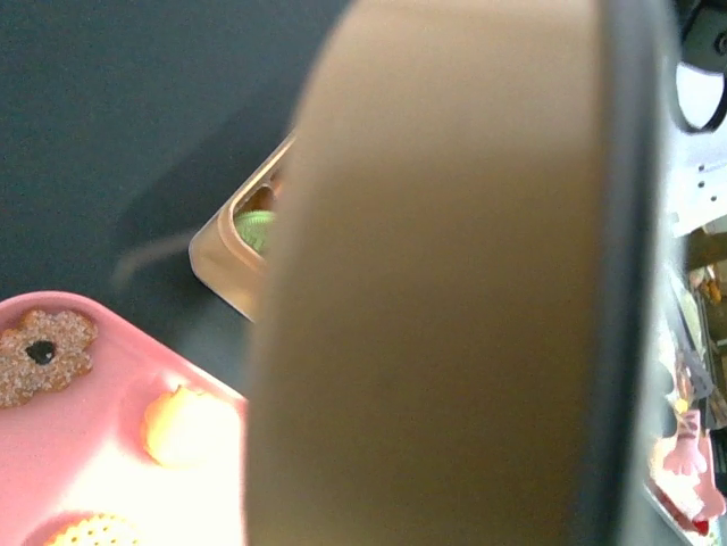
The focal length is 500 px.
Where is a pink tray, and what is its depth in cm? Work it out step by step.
Position in the image: (43, 463)
Edge pixels: (85, 298), (85, 514)
Size in the image = 514 - 298 = 216 px
Actual size ≈ 9.9 cm
Depth = focal length · actual size / size in the image = 500 · 9.9 / 216 = 22.9 cm
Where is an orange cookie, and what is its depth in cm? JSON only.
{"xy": [103, 523], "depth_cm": 21.7}
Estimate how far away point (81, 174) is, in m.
0.27
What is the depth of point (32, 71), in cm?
26.8
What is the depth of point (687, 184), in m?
0.51
